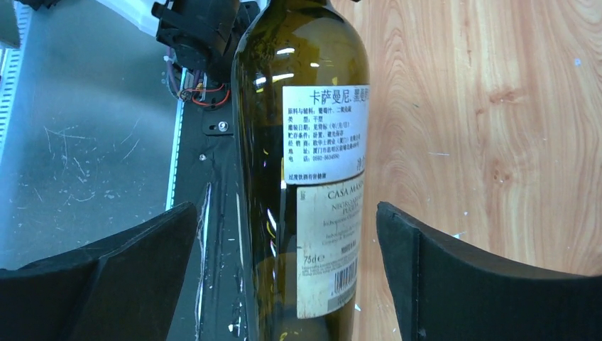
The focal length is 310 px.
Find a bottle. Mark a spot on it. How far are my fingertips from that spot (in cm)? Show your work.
Where the fingertips would meet: pixel (285, 208), depth: about 14.9 cm
Bottle: pixel (299, 67), depth: about 13.5 cm
Ahead = object depth - fingertip depth = 13.5 - 14.9 = -1.4 cm
Right of the fingertips: about 0.7 cm
Down from the fingertips: about -6.4 cm
Total distance = sqrt(ahead^2 + right^2 + down^2) = sqrt((-1.4)^2 + 0.7^2 + (-6.4)^2) = 6.6 cm
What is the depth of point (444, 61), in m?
0.36
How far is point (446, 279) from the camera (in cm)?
7.9
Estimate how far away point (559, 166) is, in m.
0.32
